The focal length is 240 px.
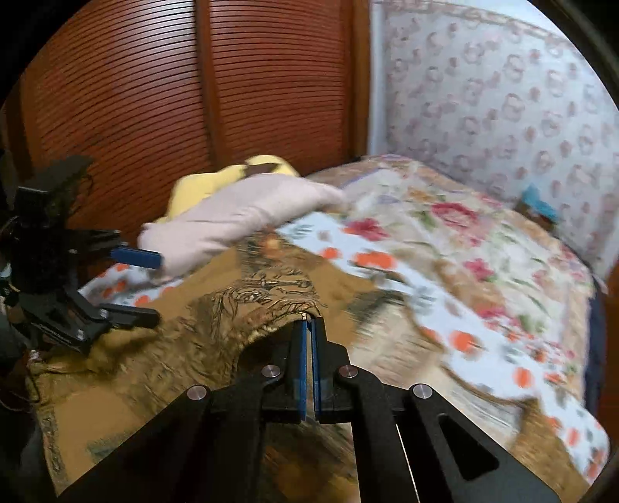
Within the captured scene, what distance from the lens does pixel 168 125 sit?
55.0 cm

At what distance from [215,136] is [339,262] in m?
0.694

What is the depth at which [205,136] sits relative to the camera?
25.86 inches

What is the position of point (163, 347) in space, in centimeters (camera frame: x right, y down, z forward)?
(-12.0, 6.8, 16.1)

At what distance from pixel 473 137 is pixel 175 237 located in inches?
74.59

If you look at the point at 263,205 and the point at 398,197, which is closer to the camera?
the point at 263,205

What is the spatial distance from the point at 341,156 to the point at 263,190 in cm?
100.3

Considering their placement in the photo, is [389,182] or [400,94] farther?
[400,94]

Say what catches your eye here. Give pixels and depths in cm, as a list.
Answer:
- brown patterned cloth (193, 341): 16.4 cm

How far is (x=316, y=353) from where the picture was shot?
0.091 meters

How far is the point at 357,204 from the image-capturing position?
830mm

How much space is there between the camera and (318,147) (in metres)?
1.005

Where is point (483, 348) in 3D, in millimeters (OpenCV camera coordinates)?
(134, 65, 140)

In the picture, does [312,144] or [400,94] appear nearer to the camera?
[312,144]

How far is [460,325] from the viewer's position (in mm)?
159

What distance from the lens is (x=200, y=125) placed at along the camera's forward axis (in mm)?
624

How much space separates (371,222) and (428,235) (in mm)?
193

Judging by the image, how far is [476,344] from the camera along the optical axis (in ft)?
0.474
